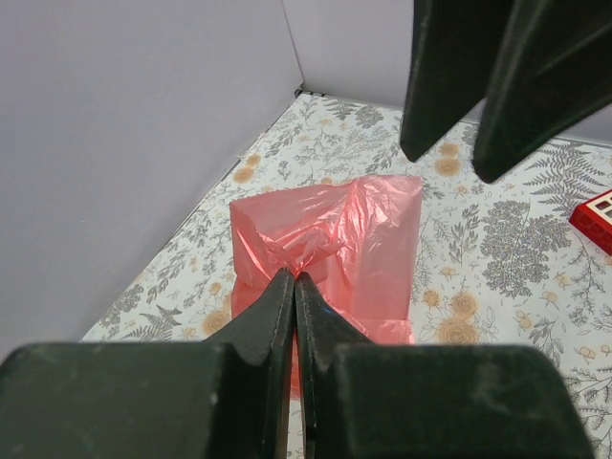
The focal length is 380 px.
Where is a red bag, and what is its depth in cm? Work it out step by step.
Position in the image: (349, 234)
Opposite edges: (233, 248), (414, 261)
Size in pixels = sqrt((414 - 233)^2 + (261 - 248)^2) = 181 px
True size: about 8.5 cm
Distance = focal length * true size / size in pixels = 380 * 8.5 / 181 = 17.8 cm
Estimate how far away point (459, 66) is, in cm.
17.5
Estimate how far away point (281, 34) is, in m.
0.74
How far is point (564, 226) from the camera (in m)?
0.49
